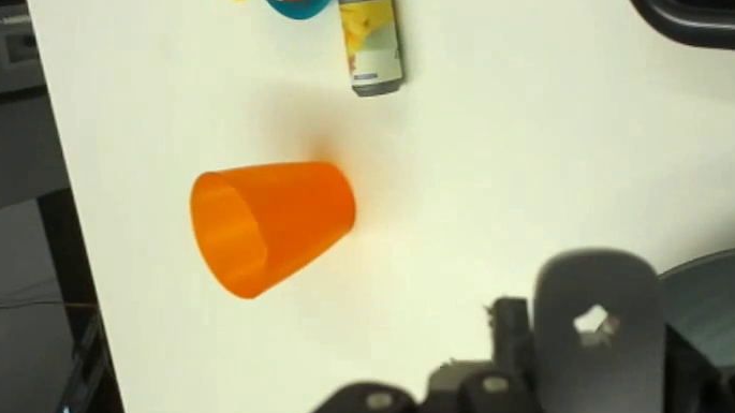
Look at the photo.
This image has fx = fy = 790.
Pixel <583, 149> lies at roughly 0.37 meters from the camera.
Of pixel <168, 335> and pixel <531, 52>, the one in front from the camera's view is pixel <531, 52>.
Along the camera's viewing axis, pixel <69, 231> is 3.70 meters out.
